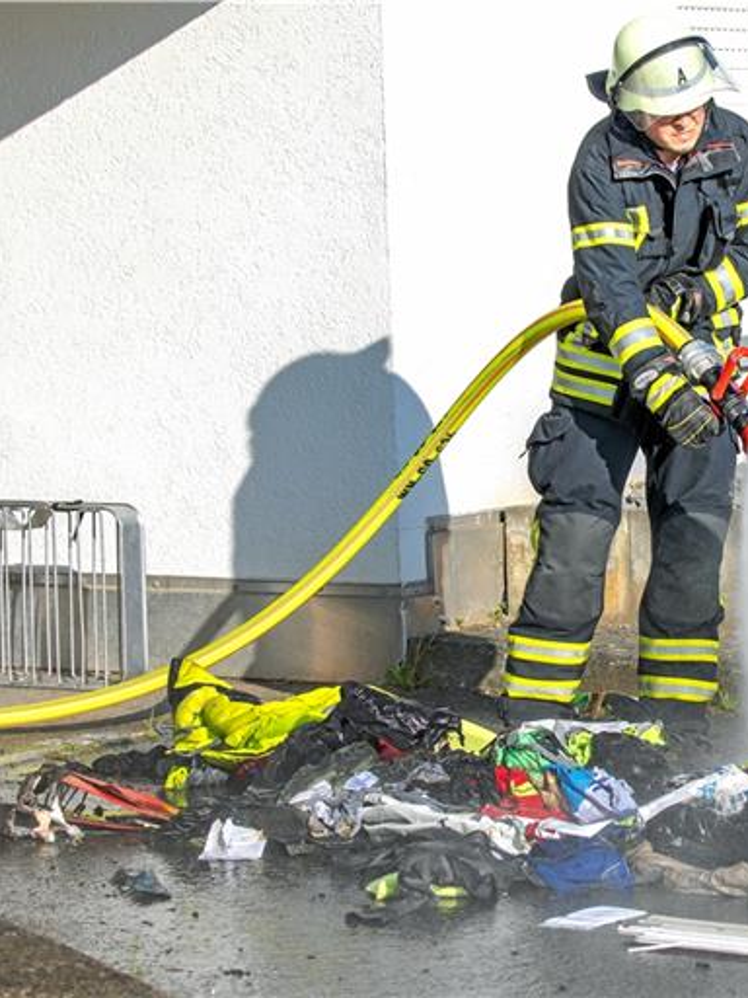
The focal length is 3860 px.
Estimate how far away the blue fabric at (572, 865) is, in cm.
932.6
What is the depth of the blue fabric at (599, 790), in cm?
990.3
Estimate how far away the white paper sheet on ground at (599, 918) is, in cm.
882.6
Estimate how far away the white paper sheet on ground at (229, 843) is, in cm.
1001.4
